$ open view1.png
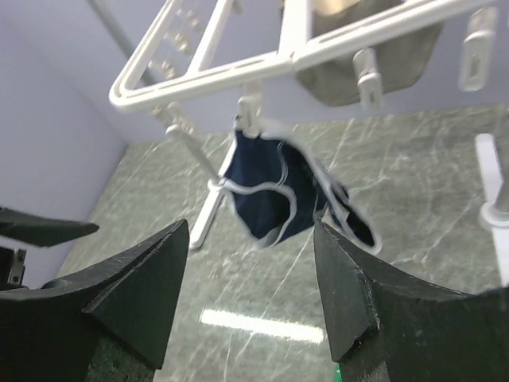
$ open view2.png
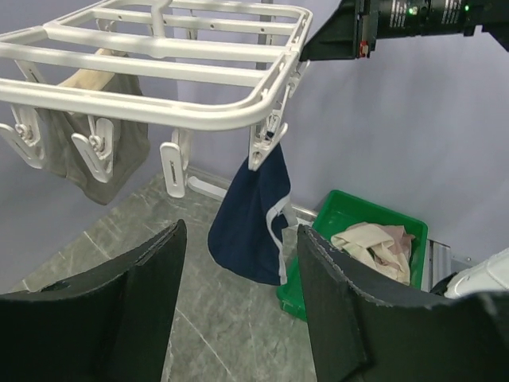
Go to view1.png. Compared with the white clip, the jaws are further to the left in the image.
